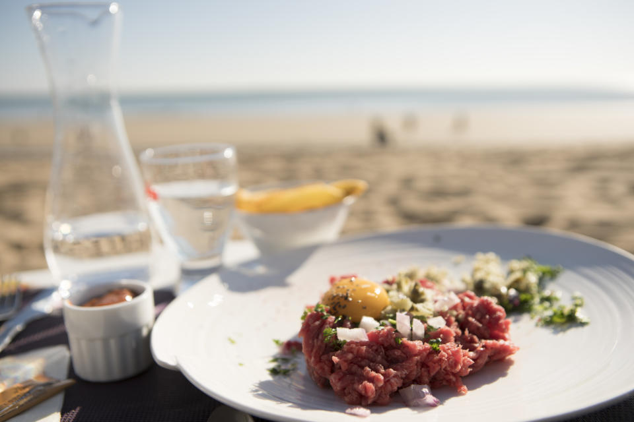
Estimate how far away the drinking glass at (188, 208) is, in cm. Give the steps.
Opposite edges: (148, 148), (182, 291)
Actual span ≈ 11.9 cm
Span in the image = √((182 - 148)² + (291 - 148)²) = 147 px
Focal length ≈ 700 px
Depth = focal length × actual span / span in the image = 700 × 11.9 / 147 = 56.7 cm
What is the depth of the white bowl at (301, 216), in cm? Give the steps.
Opposite edges: (236, 199), (366, 188)
Actual span ≈ 11.7 cm
Span in the image = √((366 - 236)² + (199 - 188)²) = 130 px
Depth = focal length × actual span / span in the image = 700 × 11.7 / 130 = 63.0 cm
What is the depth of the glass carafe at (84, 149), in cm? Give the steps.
Opposite edges: (62, 3), (106, 281)
Actual span ≈ 22.3 cm
Span in the image = √((106 - 62)² + (281 - 3)²) = 281 px
Depth = focal length × actual span / span in the image = 700 × 22.3 / 281 = 55.6 cm
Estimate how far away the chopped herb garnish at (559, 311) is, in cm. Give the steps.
Opposite edges: (530, 316), (584, 316)
Actual span ≈ 3.7 cm
Span in the image = 584 - 530 = 54 px
Depth = focal length × actual span / span in the image = 700 × 3.7 / 54 = 48.0 cm
